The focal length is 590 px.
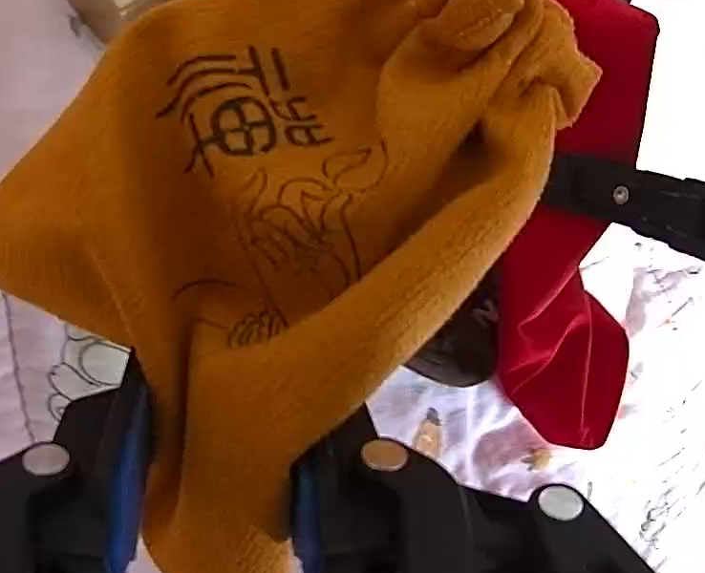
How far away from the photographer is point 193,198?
0.096 m

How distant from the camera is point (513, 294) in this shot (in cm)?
18.9

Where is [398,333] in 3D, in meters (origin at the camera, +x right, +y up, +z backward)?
(0.007, -0.007, -0.085)

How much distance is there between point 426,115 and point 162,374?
0.200ft

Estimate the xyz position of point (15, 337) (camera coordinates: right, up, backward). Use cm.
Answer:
(-9.3, -1.7, -14.5)

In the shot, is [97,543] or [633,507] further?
[633,507]

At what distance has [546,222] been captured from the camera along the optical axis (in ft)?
0.606

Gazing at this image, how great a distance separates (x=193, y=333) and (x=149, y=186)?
0.026 meters

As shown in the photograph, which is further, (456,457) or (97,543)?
(456,457)

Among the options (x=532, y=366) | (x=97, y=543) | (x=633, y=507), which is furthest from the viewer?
(x=633, y=507)

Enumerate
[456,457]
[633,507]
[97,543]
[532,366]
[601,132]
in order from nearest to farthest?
[97,543] → [601,132] → [532,366] → [456,457] → [633,507]

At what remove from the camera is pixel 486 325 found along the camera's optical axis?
0.714 ft

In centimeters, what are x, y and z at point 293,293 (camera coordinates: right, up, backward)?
(-1.0, -0.1, -9.8)

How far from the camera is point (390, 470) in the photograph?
0.267 ft

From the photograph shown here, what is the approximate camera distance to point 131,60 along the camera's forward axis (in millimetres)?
89

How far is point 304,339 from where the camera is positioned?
0.084 metres

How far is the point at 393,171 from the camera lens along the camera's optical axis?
9.1cm

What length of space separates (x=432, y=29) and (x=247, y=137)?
3.6cm

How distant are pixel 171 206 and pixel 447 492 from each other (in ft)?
0.210

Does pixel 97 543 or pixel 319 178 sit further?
pixel 319 178

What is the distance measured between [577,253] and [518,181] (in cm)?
10.8

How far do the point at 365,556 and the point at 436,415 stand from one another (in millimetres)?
158

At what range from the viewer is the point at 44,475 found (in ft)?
0.230
